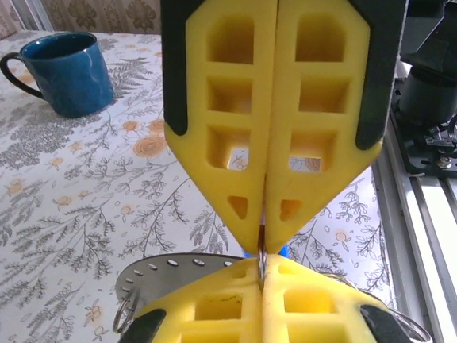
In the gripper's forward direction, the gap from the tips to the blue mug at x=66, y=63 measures 0.303 m.
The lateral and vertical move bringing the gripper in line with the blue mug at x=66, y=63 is 0.227 m to the left and 0.016 m up.
